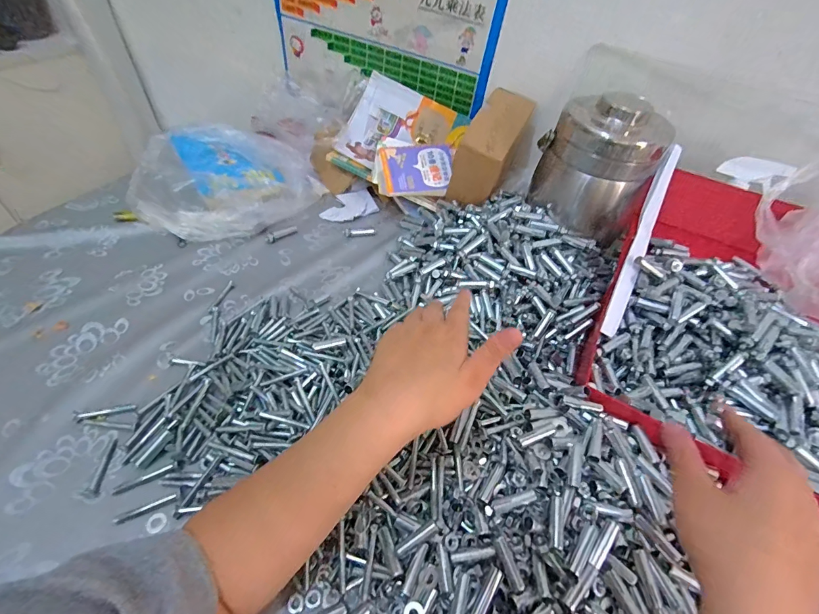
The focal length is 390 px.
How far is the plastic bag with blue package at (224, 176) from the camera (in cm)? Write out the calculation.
Edge pixels: (127, 203), (318, 182)
True size ~ 33.4 cm
Size in pixels = sqrt((318 - 127)**2 + (203 - 182)**2) = 192 px
Depth = focal length * true size / size in pixels = 390 * 33.4 / 192 = 67.8 cm
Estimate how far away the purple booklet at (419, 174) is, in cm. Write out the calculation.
Edge pixels: (378, 171), (452, 171)
True size ~ 12.7 cm
Size in pixels = 452 - 378 = 74 px
Depth = focal length * true size / size in pixels = 390 * 12.7 / 74 = 66.9 cm
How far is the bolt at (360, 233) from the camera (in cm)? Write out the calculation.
Edge pixels: (345, 233), (376, 232)
True size ~ 5.2 cm
Size in pixels = sqrt((376 - 345)**2 + (233 - 232)**2) = 31 px
Depth = focal length * true size / size in pixels = 390 * 5.2 / 31 = 65.4 cm
